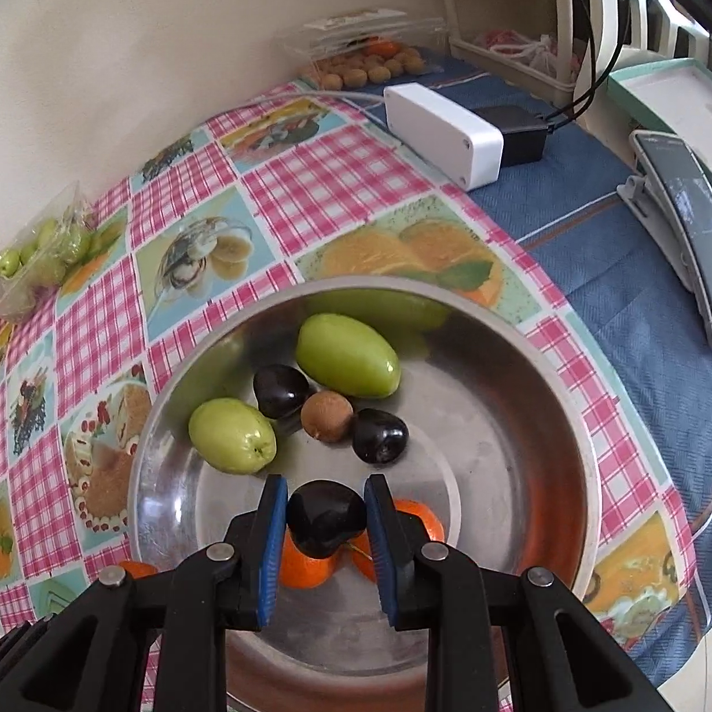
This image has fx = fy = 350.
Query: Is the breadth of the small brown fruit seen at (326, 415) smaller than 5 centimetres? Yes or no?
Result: yes
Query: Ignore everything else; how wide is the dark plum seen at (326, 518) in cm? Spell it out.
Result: three centimetres
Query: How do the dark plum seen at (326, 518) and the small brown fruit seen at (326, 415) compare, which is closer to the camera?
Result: the dark plum
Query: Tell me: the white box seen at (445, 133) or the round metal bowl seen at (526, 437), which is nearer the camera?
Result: the round metal bowl
